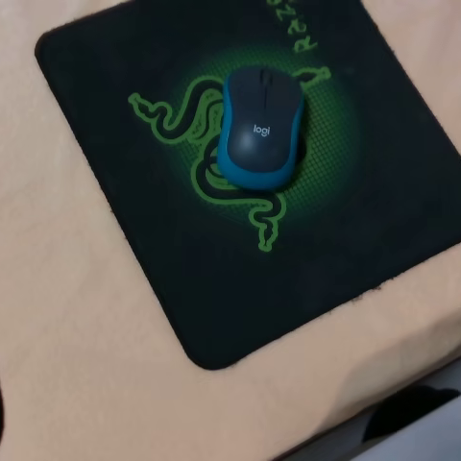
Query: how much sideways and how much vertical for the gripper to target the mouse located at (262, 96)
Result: 1.2 inches right, then 0.2 inches up
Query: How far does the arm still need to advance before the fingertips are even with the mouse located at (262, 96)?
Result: 11.9 inches
